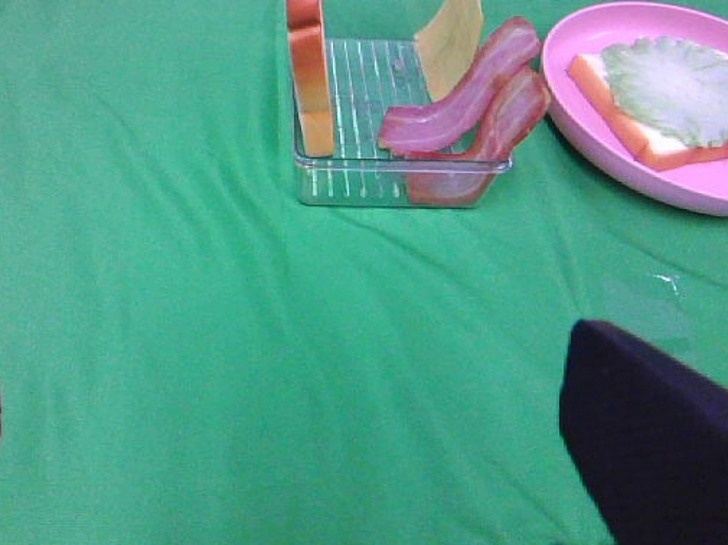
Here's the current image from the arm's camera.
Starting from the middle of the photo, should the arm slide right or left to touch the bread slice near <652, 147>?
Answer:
Right
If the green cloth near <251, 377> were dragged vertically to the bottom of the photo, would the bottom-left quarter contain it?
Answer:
Yes
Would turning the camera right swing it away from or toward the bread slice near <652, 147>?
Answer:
Toward
